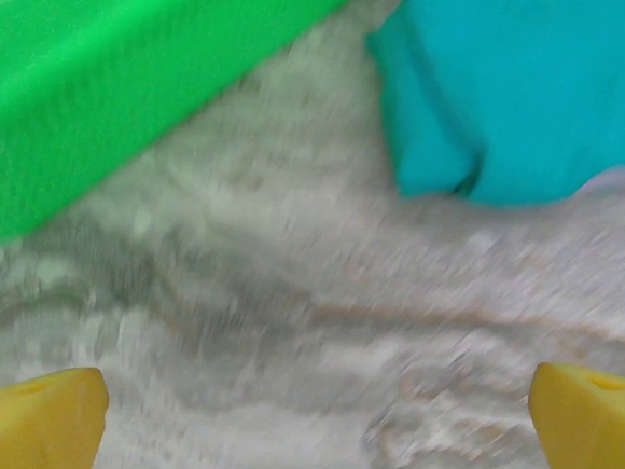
how far away is point x=231, y=326 from the camera in this shot
Measure in cm.

20.2 cm

Depth reading at the t-shirt at x=519, y=91? Measure in cm.

18.2 cm

depth of point x=543, y=348
Measure in cm.

18.4 cm

Could you estimate how far point x=412, y=175 is from the camera? Measure in cm.

19.0 cm

Would you say point x=124, y=390 lies more than 40 cm from where the camera is?

No

What's the range from the camera to point x=283, y=114? Measure in cm.

25.2 cm

Does point x=43, y=307 fall at a range of less than 50 cm from the camera?

Yes

